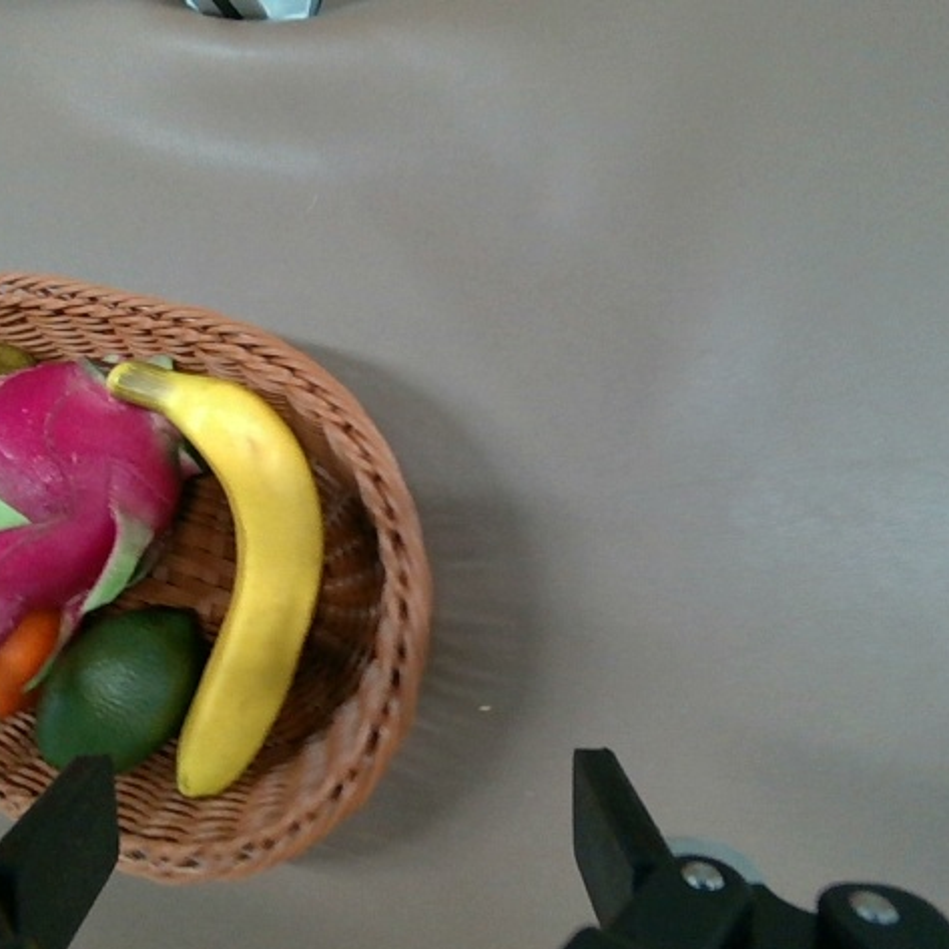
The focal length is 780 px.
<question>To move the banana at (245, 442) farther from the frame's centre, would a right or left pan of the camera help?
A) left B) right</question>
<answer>B</answer>
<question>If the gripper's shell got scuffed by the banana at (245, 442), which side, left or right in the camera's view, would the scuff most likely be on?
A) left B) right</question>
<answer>A</answer>
